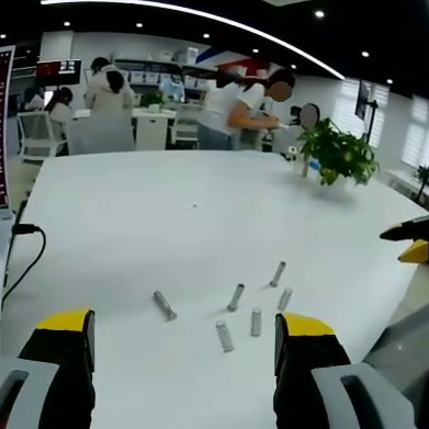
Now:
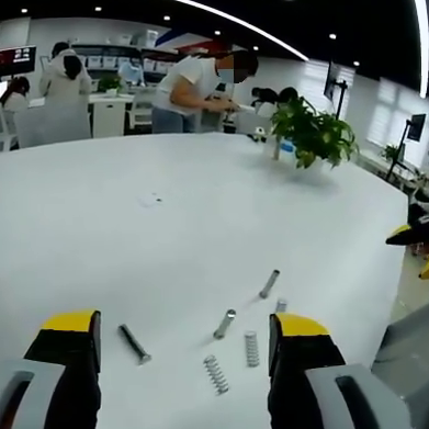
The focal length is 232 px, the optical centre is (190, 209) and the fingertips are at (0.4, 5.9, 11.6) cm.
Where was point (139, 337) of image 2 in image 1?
[169, 300]
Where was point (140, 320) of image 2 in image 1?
[171, 290]
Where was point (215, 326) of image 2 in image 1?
[229, 300]
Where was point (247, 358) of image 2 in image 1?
[252, 329]
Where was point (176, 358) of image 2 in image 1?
[194, 320]
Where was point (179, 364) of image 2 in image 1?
[196, 325]
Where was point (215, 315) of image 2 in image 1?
[230, 293]
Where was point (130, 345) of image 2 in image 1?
[160, 307]
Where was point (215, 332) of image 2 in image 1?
[229, 306]
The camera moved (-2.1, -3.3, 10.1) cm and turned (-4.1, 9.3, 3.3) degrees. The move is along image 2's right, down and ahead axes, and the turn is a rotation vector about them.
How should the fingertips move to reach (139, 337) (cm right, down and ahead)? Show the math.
Match in image 1: (169, 300)
Lens distortion: too large to triangulate
Estimated depth ≈ 26.6 cm
Right of the camera ≈ -6.7 cm
Down from the camera ≈ 16.8 cm
From the fingertips = (right, down, depth) - fingertips = (-6.7, 16.8, 26.6) - (0.4, 5.9, 11.6) = (-7.1, 10.9, 15.0) cm
Between the fingers? no
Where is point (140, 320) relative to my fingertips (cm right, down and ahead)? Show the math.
Match in image 1: (171, 290)
Lens distortion: too large to triangulate
Estimated depth ≈ 28.9 cm
Right of the camera ≈ -6.8 cm
Down from the camera ≈ 15.4 cm
From the fingertips = (right, down, depth) - fingertips = (-6.8, 15.4, 28.9) - (0.4, 5.9, 11.6) = (-7.2, 9.5, 17.3) cm
Between the fingers? no
